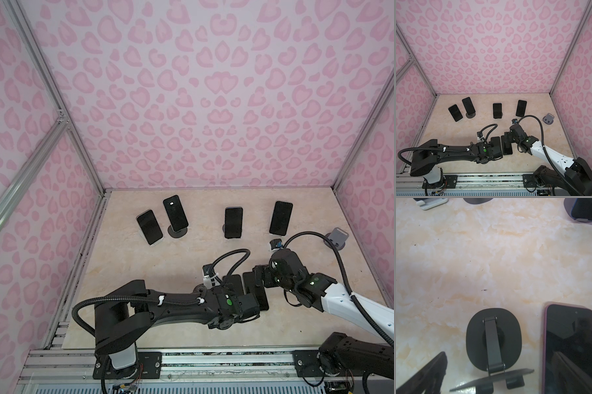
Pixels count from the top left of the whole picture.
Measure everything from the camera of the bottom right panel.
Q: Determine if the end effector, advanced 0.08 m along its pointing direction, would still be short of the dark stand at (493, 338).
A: No
